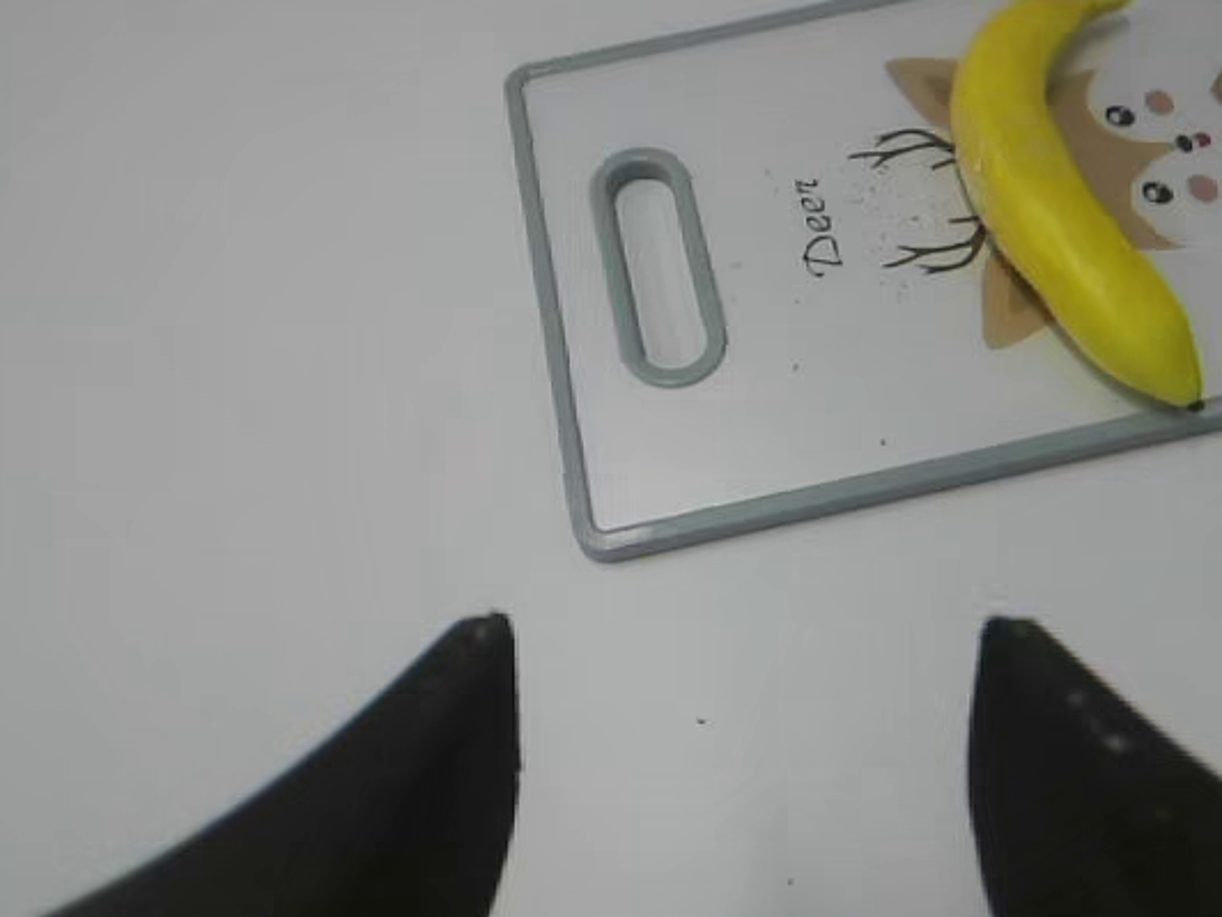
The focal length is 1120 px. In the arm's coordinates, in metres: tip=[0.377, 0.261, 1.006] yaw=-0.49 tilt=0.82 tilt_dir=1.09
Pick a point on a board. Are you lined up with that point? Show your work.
Board: pixel (671, 449)
Where the gripper would land, going straight down: (740, 878)
Gap right in the image ≈ -0.025 m
Gap up in the image ≈ 0.140 m
Image right, in the arm's axes = (cos(yaw), sin(yaw)) = (cos(-0.49), sin(-0.49)) = (0.882, -0.471)
Image up, in the arm's axes = (-sin(yaw), cos(yaw)) = (0.471, 0.882)
Move = gap right × image right + gap up × image up = -0.025 × (0.882, -0.471) + 0.140 × (0.471, 0.882) = (0.044, 0.135) m
Goal = tip + move = (0.377, 0.261) + (0.044, 0.135) = (0.421, 0.396) m
Length of the move = √(0.044² + 0.135²) = 0.142 m
Lined up (within 0.02 m)? 0.142 ≥ 0.02, so no
